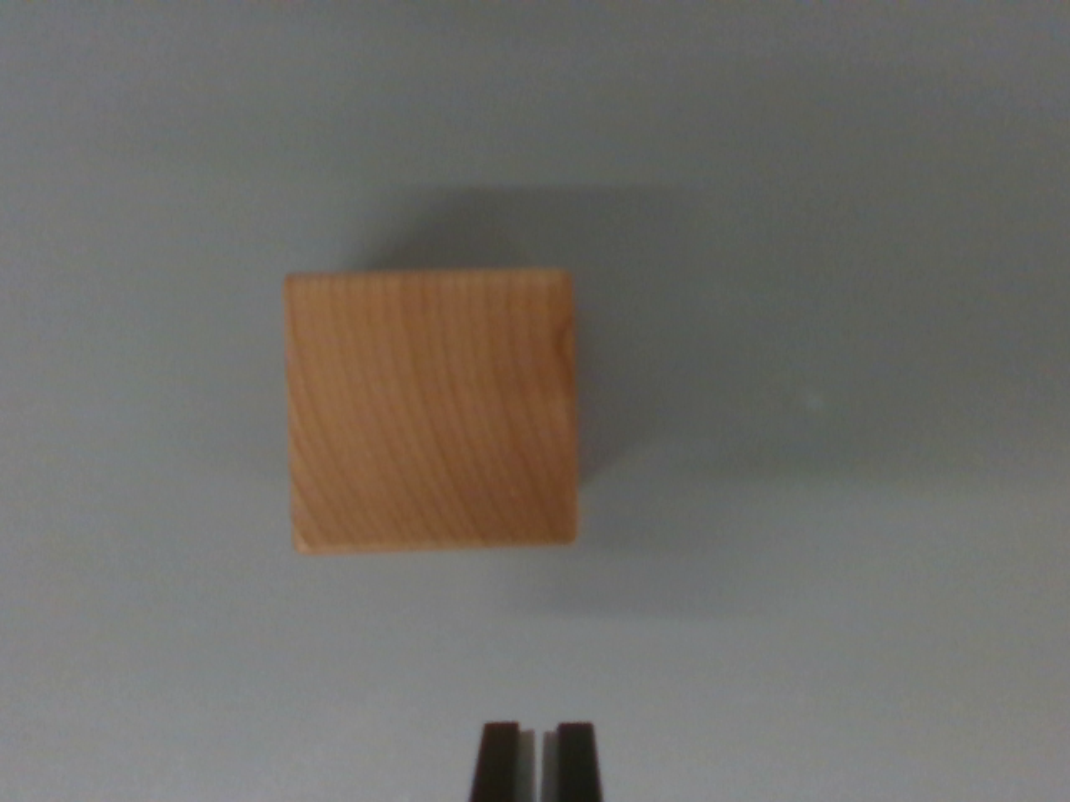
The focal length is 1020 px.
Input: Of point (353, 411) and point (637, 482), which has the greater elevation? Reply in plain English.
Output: It's point (353, 411).
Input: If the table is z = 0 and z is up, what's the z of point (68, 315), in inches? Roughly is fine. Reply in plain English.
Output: It's 0 in up.
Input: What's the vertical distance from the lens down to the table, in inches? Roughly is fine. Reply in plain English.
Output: It's 8 in up.
